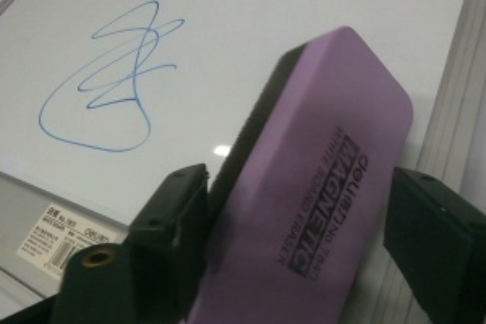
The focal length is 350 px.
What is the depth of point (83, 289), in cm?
5.6
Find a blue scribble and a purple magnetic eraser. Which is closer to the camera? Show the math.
Blue scribble: at (106, 81), depth ≈ 24.6 cm
Purple magnetic eraser: at (294, 234), depth ≈ 9.2 cm
Depths: 9.2 < 24.6
Closer: purple magnetic eraser
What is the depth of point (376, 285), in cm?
12.9
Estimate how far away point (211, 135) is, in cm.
19.1
